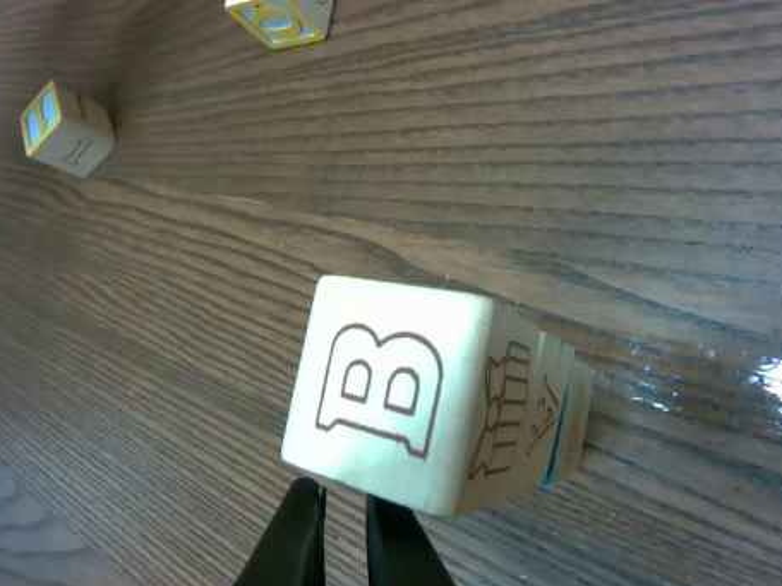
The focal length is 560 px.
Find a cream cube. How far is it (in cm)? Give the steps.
Position in the image: (66, 120)
Edges: (52, 165), (83, 96)
Apparent size = √((83 − 52)² + (165 − 96)²) = 76 px
Real size ≈ 3.8 cm
Depth = focal length × real size / apparent size = 560 × 3.8 / 76 = 28.0 cm
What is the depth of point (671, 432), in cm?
13.9
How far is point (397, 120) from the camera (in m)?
0.199
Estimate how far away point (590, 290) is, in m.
0.155
